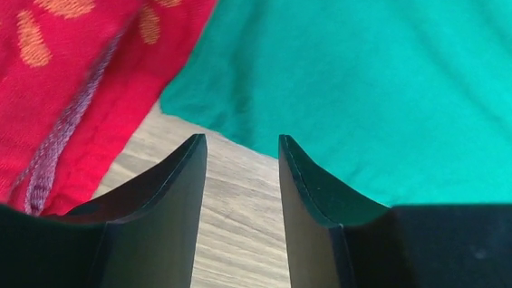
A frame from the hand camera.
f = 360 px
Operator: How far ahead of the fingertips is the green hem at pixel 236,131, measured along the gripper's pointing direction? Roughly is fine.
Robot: 3 centimeters
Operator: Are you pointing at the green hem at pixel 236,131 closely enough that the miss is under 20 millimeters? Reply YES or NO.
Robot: NO
